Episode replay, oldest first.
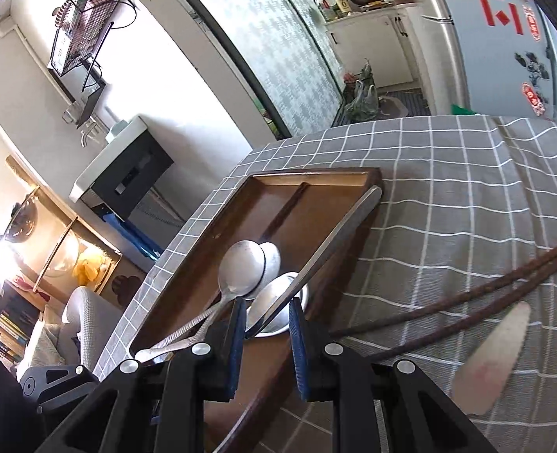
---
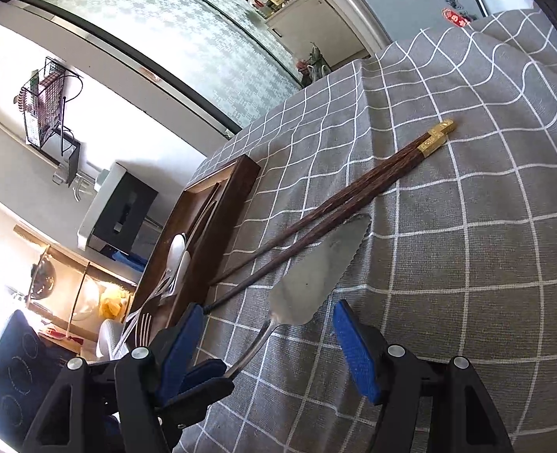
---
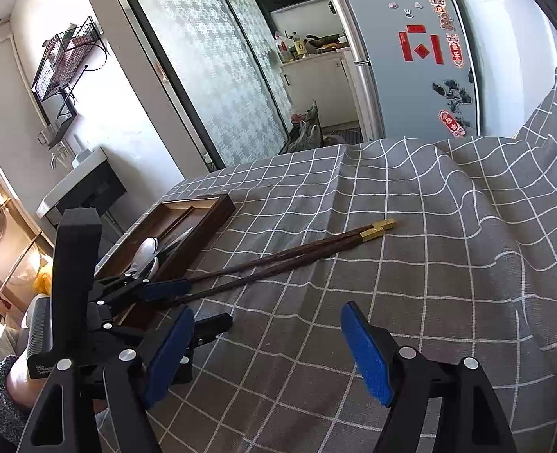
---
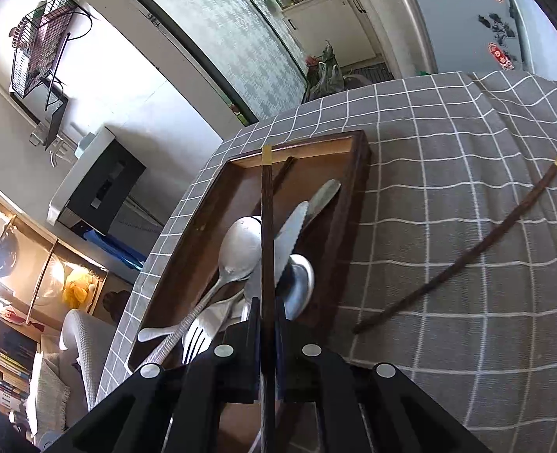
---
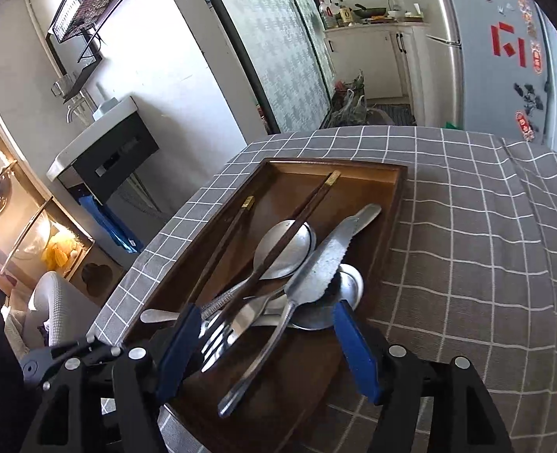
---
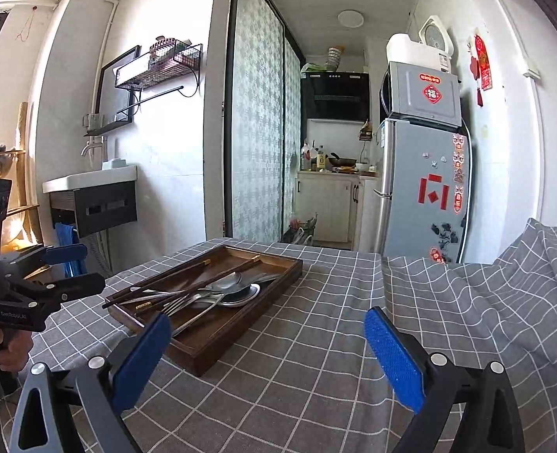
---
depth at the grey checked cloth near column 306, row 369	20.6 centimetres
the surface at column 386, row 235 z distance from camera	90.3 centimetres
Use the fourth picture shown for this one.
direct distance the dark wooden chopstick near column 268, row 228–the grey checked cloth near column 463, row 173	16.0 centimetres
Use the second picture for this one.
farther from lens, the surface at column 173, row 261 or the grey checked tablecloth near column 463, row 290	the surface at column 173, row 261
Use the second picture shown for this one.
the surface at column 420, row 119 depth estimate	14.7 centimetres
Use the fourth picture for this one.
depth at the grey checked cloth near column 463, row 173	14.5 centimetres
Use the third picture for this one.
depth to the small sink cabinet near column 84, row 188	75.7 centimetres
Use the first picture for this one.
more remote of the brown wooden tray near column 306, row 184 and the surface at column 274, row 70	the surface at column 274, row 70
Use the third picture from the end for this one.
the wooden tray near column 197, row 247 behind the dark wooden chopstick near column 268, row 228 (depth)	12.2 centimetres
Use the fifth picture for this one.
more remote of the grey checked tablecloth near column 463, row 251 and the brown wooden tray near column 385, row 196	the brown wooden tray
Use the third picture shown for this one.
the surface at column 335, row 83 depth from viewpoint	171.0 centimetres
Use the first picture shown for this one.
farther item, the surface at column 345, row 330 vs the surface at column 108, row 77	the surface at column 108, row 77
